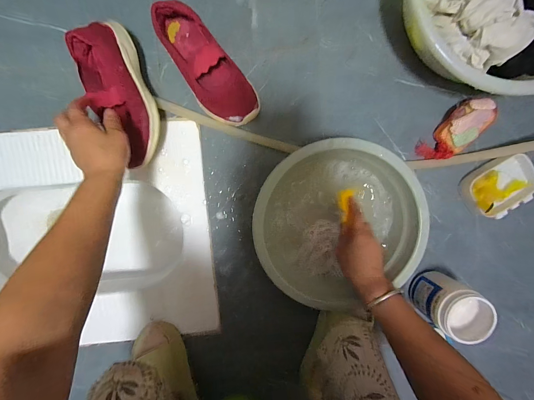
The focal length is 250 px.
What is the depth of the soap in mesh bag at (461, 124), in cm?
47.3
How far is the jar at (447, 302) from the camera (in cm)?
47.1
